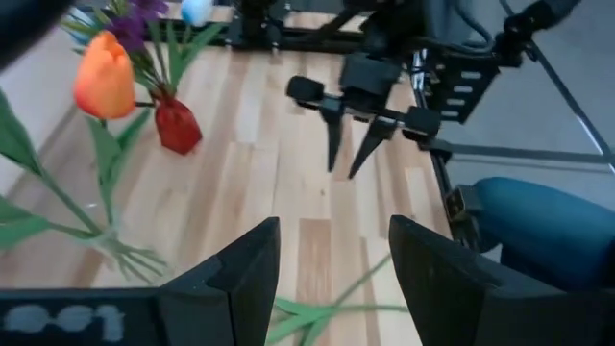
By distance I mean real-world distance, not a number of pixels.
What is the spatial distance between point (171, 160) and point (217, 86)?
201mm

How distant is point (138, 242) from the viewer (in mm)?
433

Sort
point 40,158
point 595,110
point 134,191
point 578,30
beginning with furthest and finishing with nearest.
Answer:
1. point 578,30
2. point 595,110
3. point 134,191
4. point 40,158

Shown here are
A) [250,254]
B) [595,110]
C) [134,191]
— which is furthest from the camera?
[595,110]

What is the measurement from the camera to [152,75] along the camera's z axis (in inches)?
16.87

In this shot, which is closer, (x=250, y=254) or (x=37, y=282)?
(x=250, y=254)

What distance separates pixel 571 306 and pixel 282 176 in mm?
482

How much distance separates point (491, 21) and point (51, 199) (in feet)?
10.697

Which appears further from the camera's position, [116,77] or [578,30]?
[578,30]

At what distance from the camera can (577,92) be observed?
6.987 feet

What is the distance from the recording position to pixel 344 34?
74.7cm

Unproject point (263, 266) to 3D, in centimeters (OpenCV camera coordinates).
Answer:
(-1.2, 2.3, 7.9)

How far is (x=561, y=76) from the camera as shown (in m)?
2.237

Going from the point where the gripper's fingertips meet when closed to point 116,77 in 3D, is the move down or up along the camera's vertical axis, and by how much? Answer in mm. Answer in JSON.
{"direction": "up", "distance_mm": 76}

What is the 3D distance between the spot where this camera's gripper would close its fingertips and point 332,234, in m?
0.358

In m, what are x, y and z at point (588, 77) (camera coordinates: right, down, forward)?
(2.034, -0.719, 2.243)

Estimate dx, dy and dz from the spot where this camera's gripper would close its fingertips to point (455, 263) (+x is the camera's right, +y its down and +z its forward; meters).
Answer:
(0.023, 0.001, -0.040)

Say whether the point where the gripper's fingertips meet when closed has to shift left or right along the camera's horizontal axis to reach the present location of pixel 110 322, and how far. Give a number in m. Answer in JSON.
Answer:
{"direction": "left", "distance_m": 0.033}

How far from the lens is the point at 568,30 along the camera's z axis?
2.619 meters

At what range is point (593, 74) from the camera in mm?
2262

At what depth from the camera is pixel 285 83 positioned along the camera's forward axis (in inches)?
25.98

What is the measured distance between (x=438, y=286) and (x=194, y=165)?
1.634ft

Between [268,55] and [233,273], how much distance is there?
0.719 meters

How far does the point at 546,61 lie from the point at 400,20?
8.941ft

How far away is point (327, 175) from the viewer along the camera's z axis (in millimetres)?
524

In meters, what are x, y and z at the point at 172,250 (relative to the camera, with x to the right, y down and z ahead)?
(-0.190, 0.103, 0.430)
